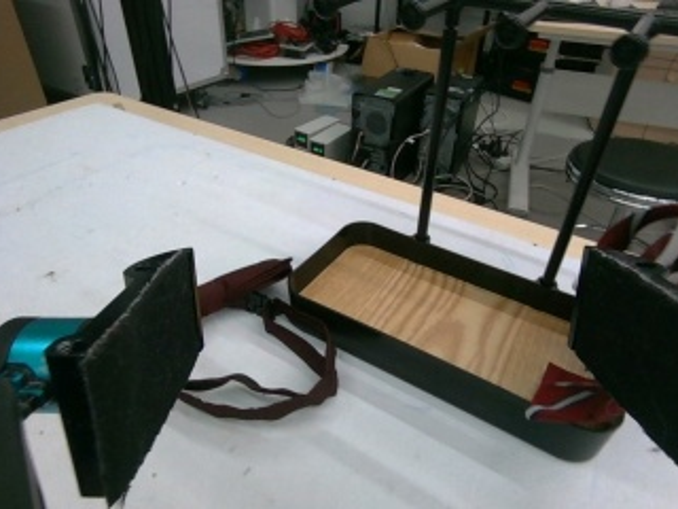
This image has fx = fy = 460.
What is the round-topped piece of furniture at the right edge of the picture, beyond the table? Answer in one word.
Stool

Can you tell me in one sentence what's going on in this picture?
Two black gripper jaws reach over a white table holding a black tray with a wooden base and some dark red fabric items, with a cluttered room of electronic equipment and cables behind.

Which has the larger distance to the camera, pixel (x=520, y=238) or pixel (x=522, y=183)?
pixel (x=522, y=183)

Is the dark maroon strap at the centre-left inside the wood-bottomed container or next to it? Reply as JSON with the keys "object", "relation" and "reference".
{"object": "dark maroon strap", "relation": "next to", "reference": "wood-bottomed container"}

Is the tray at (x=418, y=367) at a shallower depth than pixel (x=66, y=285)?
yes

